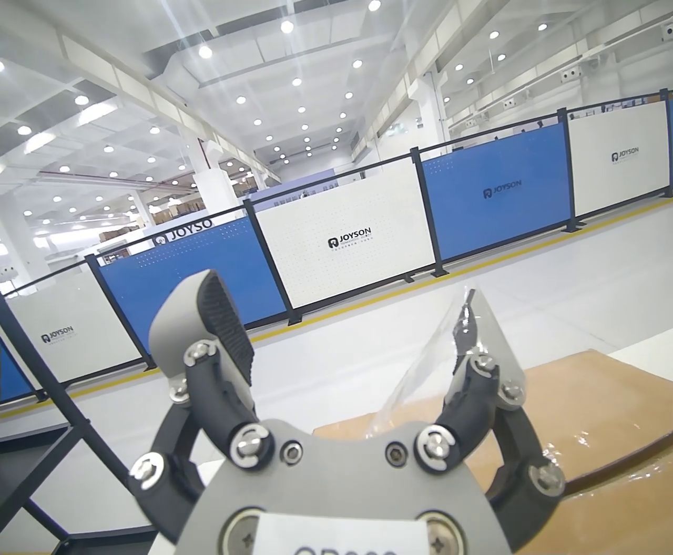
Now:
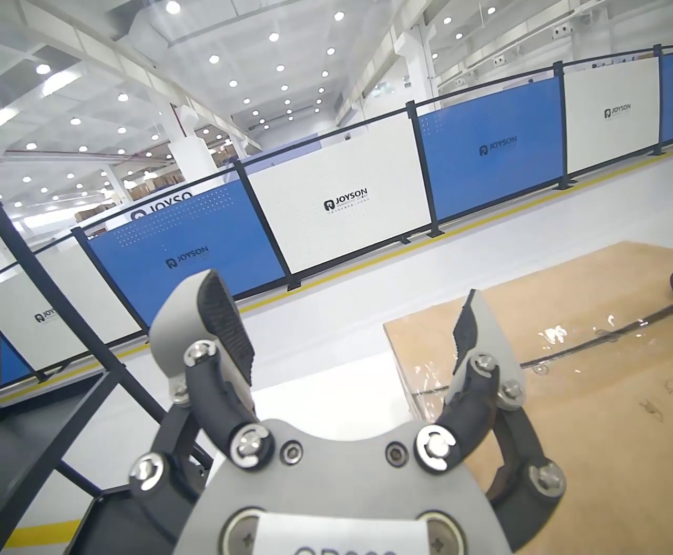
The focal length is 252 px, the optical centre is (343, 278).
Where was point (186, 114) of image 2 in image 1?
[211, 148]
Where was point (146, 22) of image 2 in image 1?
[180, 64]
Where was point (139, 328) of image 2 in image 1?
[139, 355]
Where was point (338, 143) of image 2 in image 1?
[344, 185]
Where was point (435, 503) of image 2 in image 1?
on the gripper
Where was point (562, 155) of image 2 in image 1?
[569, 198]
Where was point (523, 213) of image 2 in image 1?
[531, 256]
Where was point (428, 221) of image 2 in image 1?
[432, 260]
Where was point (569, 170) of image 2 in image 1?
[577, 212]
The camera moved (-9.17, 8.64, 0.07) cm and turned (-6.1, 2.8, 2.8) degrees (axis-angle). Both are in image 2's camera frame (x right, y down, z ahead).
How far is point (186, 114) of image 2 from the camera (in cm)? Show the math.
Match in image 1: (211, 148)
Lens distortion: too large to triangulate
Depth ≈ 432.6 cm
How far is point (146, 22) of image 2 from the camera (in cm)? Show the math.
Match in image 1: (180, 64)
Lens distortion: too large to triangulate
Depth ≈ 299.5 cm
